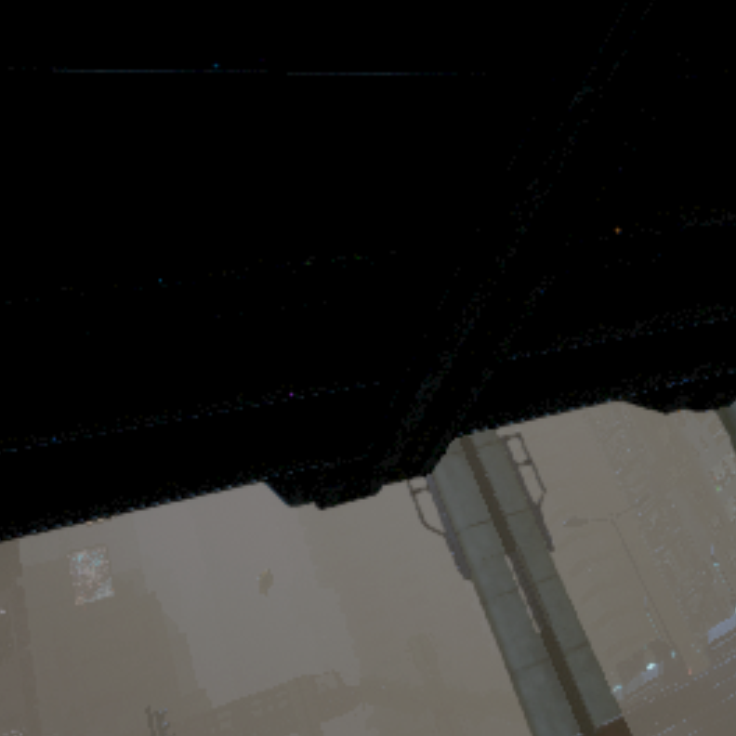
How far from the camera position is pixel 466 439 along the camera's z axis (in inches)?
941

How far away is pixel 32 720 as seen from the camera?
8483 centimetres

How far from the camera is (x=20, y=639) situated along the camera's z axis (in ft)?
258

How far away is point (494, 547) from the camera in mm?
22512

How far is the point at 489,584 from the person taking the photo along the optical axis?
2201 centimetres

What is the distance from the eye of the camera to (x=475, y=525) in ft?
74.6
